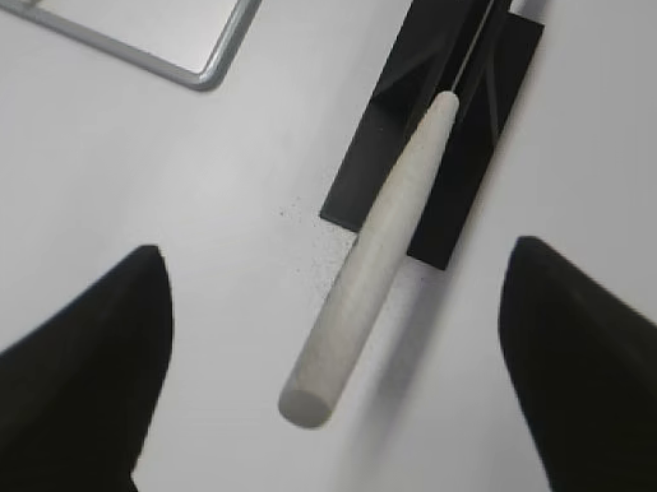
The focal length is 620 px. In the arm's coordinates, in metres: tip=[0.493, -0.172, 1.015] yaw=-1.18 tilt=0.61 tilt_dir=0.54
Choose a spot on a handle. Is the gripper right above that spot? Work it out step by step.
Handle: pixel (374, 264)
Going straight down, the gripper lands at: (360, 286)
Error right in the image ≈ 0.005 m
Error up in the image ≈ 0.008 m
Image right, in the arm's axes = (cos(yaw), sin(yaw)) = (cos(-1.18), sin(-1.18)) = (0.381, -0.925)
Image up, in the arm's axes = (-sin(yaw), cos(yaw)) = (0.925, 0.381)
Move = error right · image right + error up · image up = 0.005 · (0.381, -0.925) + 0.008 · (0.925, 0.381) = (0.009, -0.002) m
New position = tip + move = (0.493, -0.172) + (0.009, -0.002) = (0.502, -0.174) m
Length of the move = √(0.009² + (-0.002)²) = 0.009 m
Lined up (within 0.02 m)? 0.009 < 0.02, so yes
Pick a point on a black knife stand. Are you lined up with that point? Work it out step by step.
Black knife stand: pixel (487, 145)
Going straight down, the gripper lands at: (360, 286)
Error right in the image ≈ 0.066 m
Error up in the image ≈ 0.076 m
Image right, in the arm's axes = (cos(yaw), sin(yaw)) = (cos(-1.18), sin(-1.18)) = (0.381, -0.925)
Image up, in the arm's axes = (-sin(yaw), cos(yaw)) = (0.925, 0.381)
Move = error right · image right + error up · image up = 0.066 · (0.381, -0.925) + 0.076 · (0.925, 0.381) = (0.095, -0.032) m
New position = tip + move = (0.493, -0.172) + (0.095, -0.032) = (0.588, -0.204) m
Length of the move = √(0.095² + (-0.032)²) = 0.100 m
Lined up (within 0.02 m)? 0.100 ≥ 0.02, so no
